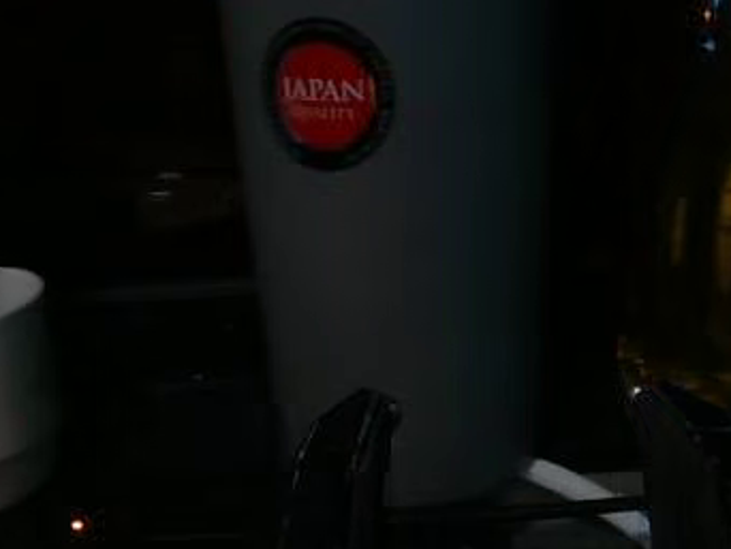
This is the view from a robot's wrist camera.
**Question:** Quick check: how far is the grey canister at <372, 129> from the surface at <569, 537>?
A) 13 inches
B) 7 inches
**Answer:** B

**Question:** If I'm looking through this camera, how far away is the surface at <246, 182>?
A) 13 inches
B) 7 inches
C) 24 inches
**Answer:** A

**Question:** Taking the surface at <296, 5> as the reference, how far behind it is the surface at <157, 434> in depth?
A) 5 inches
B) 8 inches
**Answer:** A

**Question:** With the grey canister at <372, 129> as zero, what's the depth of the surface at <569, 537>?
**Answer:** 3 inches

